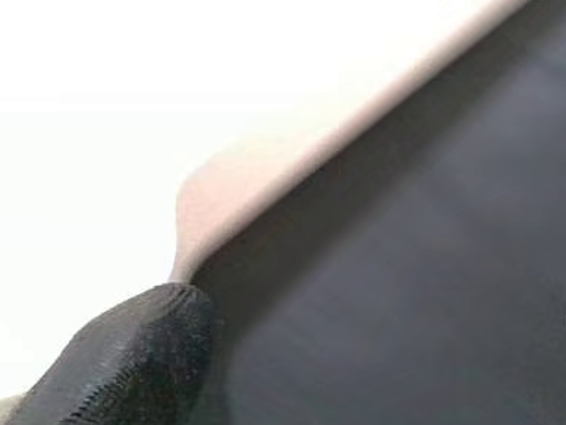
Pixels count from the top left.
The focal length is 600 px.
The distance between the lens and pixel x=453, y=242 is 17cm.
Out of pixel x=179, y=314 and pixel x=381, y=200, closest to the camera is pixel x=179, y=314.
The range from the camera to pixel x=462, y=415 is 14cm.
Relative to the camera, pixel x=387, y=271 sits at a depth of 17cm.
